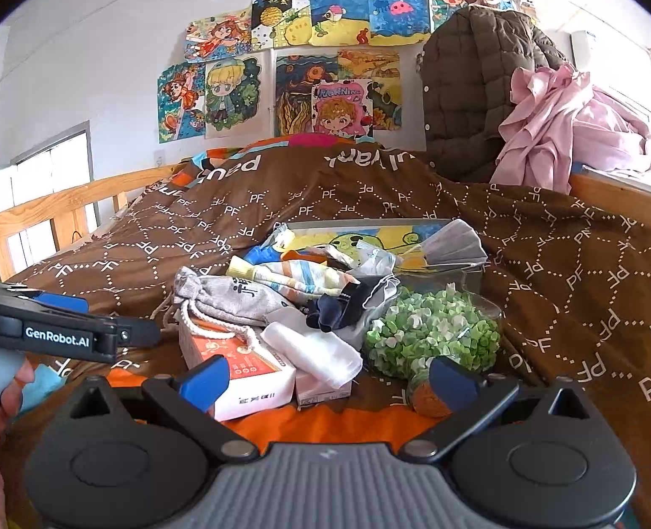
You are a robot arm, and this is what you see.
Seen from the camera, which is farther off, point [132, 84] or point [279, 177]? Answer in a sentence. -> Point [132, 84], it's more distant.
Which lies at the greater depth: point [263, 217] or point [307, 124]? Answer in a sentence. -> Point [307, 124] is further.
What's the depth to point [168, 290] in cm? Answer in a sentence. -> I'd estimate 41.5 centimetres.
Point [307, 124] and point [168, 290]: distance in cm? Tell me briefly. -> approx 101.9 centimetres
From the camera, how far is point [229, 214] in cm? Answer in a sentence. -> I'd estimate 68.3 centimetres.
